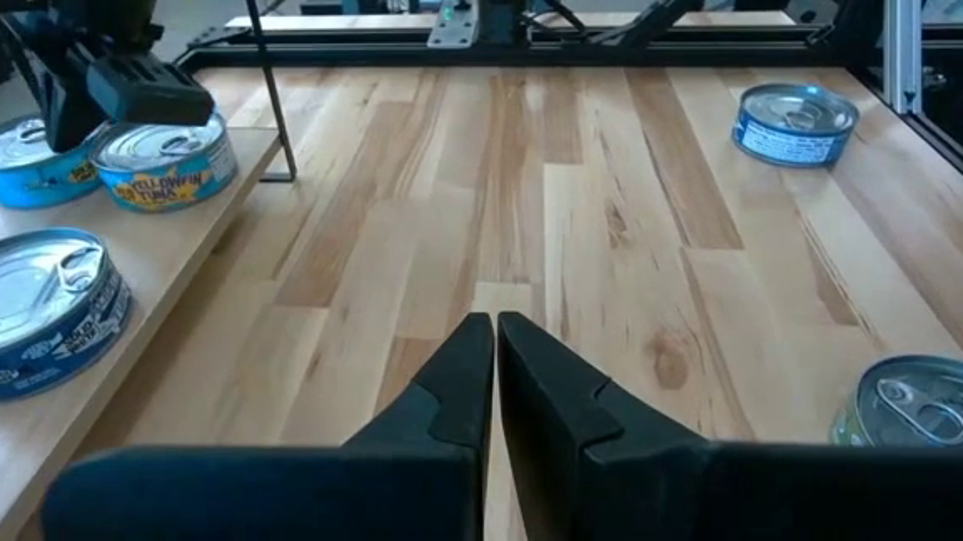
**which way does the blue-label tin seen at (x=796, y=122) move in the image to get to the silver-lidded tin seen at (x=910, y=408), up or down?**
Down

**which way does the blue-labelled tin seen at (x=24, y=308) need to move to get to the blue-label tin seen at (x=796, y=122)? left or right?**
Right

**When the blue-labelled tin seen at (x=24, y=308) is moved to the silver-lidded tin seen at (x=910, y=408), does it go right or left in the photo?**
Right

